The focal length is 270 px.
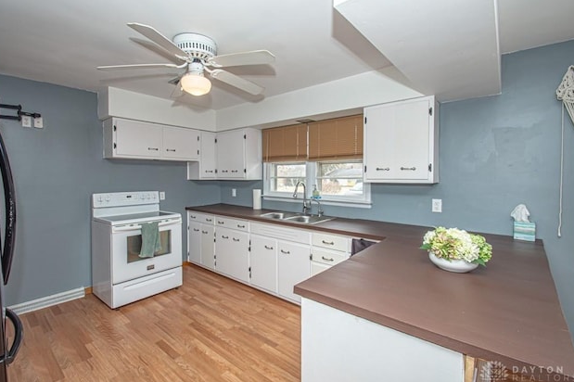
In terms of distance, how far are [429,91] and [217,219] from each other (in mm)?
2795

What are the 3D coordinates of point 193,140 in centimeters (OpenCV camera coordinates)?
(-132, -71, 384)

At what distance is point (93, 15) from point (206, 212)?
2548mm

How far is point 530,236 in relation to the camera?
2.02m

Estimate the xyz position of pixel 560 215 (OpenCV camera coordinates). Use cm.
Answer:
(195, 17, 196)

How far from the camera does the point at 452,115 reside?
2.39 m

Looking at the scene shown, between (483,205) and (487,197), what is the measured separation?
7 cm

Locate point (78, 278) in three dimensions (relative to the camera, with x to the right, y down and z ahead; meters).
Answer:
(-2.39, 1.00, 3.14)

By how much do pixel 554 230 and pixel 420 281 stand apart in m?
1.52

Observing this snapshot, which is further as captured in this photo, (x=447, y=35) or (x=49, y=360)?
(x=49, y=360)

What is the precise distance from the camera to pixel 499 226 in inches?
87.3

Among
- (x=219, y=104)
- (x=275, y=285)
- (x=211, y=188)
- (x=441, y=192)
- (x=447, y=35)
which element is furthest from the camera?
(x=211, y=188)

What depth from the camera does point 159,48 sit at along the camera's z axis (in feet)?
6.61

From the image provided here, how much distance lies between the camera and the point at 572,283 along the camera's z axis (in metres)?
1.95

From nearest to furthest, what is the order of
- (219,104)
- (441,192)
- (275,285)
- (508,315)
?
(508,315)
(441,192)
(275,285)
(219,104)

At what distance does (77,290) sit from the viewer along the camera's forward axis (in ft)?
10.2

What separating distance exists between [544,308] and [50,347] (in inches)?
125

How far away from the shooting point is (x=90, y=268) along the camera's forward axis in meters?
3.23

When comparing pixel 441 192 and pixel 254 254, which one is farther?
pixel 254 254

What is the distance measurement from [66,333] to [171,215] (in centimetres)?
141

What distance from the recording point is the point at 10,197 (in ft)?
4.54

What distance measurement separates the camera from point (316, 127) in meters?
3.22

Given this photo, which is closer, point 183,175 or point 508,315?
point 508,315
